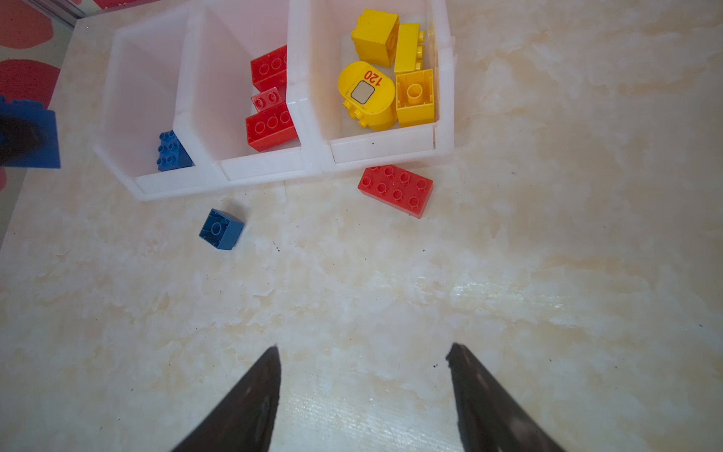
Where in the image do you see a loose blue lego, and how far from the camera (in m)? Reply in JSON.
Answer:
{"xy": [220, 228], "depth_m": 0.274}

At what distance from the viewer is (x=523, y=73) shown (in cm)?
23.9

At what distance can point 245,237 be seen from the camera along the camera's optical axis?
28.9 centimetres

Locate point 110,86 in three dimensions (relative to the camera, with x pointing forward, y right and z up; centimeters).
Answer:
(28.0, -28.0, 13.8)

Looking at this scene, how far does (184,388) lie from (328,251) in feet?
0.696

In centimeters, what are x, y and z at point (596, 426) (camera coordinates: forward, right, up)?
(18.1, 16.8, -13.8)

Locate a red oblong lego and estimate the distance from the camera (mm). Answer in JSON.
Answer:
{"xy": [395, 190], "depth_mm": 229}

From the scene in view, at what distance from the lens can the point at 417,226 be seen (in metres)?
0.241

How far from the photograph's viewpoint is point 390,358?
0.226 metres

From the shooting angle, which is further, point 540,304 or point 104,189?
point 104,189

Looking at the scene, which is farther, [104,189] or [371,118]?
[104,189]

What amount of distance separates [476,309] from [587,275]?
0.087 metres

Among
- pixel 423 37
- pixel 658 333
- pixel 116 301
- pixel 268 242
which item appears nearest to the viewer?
pixel 658 333

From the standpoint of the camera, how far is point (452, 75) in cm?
18.0

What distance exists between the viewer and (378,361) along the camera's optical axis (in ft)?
0.747

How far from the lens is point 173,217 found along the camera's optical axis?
0.324 m

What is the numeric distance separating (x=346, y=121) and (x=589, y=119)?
22.3cm

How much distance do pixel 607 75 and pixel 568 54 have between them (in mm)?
36

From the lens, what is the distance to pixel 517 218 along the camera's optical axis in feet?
0.719
